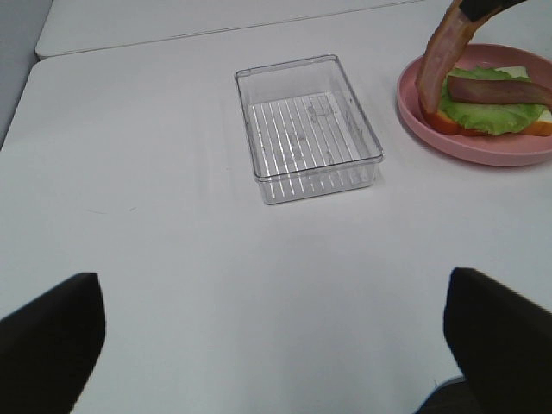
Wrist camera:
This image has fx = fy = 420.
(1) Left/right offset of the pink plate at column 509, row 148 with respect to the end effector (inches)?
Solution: 10.5 in right
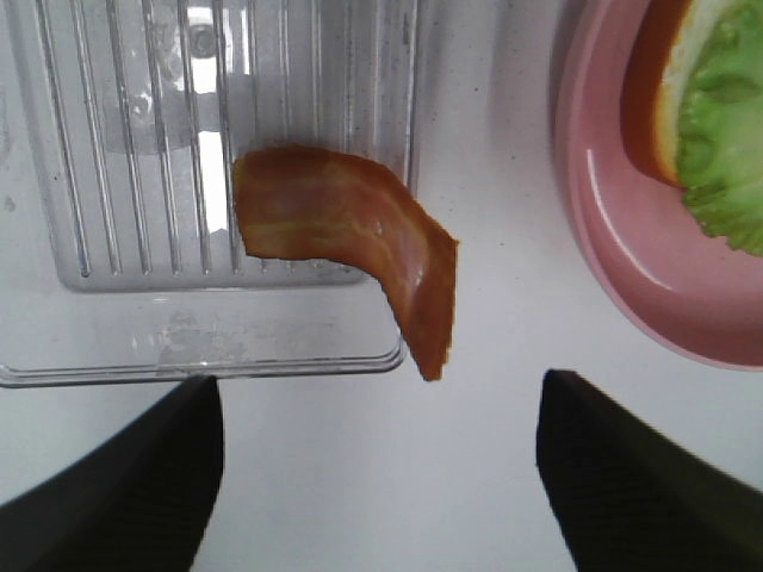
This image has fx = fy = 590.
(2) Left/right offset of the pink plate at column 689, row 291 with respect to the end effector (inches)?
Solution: 5.3 in right
